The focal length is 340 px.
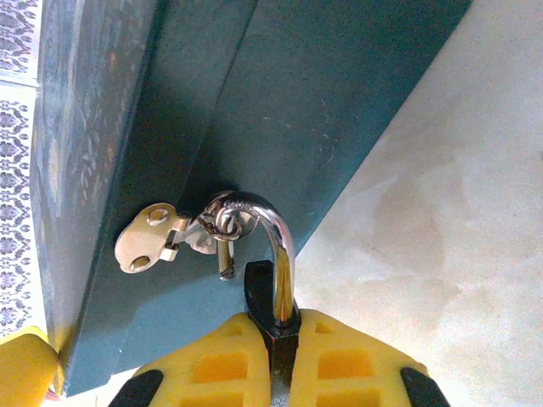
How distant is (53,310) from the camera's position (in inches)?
4.51

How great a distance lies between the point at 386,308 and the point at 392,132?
5.4cm

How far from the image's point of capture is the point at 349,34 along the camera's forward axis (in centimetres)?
7.0

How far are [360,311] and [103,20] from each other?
10.5cm

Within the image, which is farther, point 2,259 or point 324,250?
point 2,259

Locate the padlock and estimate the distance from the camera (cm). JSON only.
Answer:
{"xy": [260, 292], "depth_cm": 8.9}

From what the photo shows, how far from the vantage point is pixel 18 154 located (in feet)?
2.044

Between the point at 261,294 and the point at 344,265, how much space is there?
0.038 meters

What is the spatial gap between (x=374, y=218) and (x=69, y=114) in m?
0.098

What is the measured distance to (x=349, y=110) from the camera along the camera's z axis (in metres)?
0.087

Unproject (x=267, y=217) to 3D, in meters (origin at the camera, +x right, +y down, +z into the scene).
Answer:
(-0.001, 0.002, 0.076)

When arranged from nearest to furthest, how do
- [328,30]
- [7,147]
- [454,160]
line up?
[328,30], [454,160], [7,147]

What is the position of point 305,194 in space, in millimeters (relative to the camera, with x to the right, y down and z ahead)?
(11, -4, 104)

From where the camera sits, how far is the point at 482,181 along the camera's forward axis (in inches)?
3.25

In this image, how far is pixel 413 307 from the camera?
0.096m

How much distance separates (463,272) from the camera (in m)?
0.086

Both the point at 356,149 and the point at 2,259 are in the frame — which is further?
the point at 2,259

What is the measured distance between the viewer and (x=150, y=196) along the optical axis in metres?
0.068
